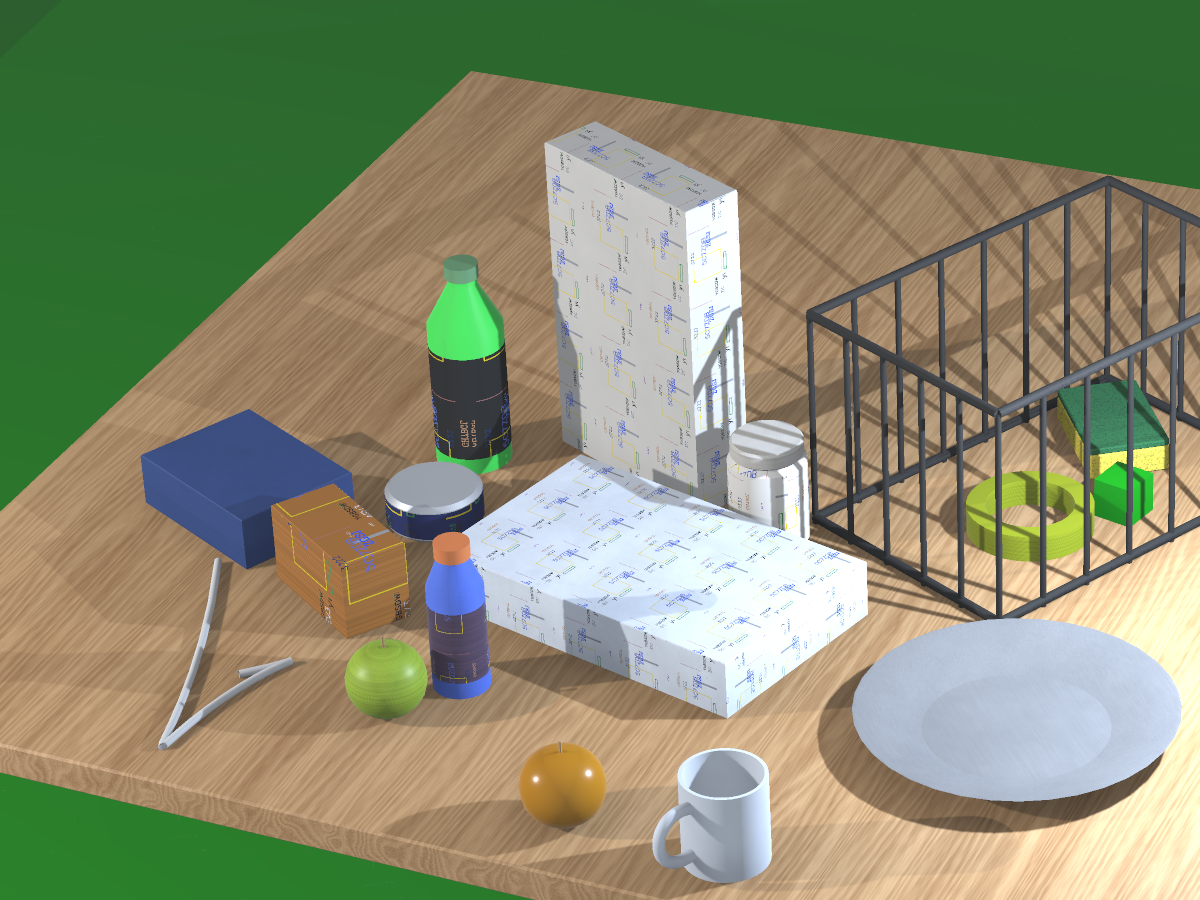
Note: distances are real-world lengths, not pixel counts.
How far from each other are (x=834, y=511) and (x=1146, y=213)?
379 millimetres

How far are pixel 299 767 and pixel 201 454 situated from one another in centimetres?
43.1

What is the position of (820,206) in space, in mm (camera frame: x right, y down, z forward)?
(213, -235, 4516)

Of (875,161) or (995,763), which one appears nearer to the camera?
(995,763)

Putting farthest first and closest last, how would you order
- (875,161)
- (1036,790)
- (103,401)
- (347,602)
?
(103,401) > (875,161) > (347,602) > (1036,790)

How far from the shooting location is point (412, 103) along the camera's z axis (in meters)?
6.545

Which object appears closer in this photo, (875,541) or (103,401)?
(875,541)

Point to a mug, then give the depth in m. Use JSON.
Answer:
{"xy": [720, 817], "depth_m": 3.539}

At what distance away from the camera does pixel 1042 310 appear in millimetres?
4317

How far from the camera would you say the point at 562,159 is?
157.14 inches

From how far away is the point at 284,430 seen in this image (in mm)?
4195

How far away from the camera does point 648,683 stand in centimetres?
380.6

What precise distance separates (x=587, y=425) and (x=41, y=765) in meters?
0.620

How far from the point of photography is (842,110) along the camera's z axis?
6.460m

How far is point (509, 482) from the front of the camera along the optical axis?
4098mm

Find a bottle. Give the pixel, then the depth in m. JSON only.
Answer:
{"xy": [457, 620], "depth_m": 3.767}

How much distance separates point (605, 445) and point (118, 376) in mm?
1915

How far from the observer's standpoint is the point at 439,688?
3810 millimetres

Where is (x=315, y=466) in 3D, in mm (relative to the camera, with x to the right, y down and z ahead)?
(-245, 14, 4041)
